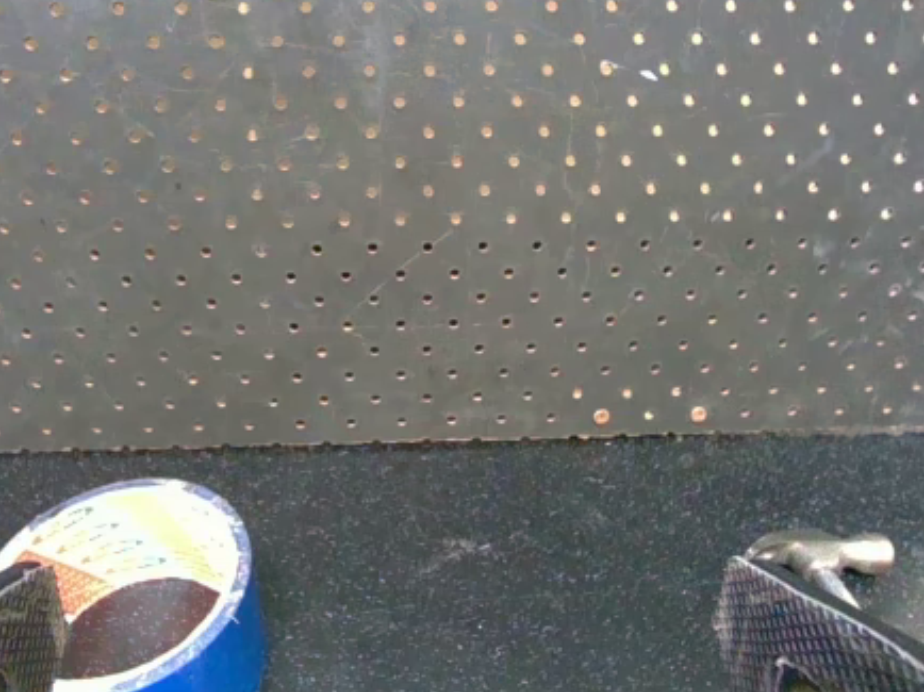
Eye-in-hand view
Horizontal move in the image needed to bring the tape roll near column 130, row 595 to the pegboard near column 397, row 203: right.
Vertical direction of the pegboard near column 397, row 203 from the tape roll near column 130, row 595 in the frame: up
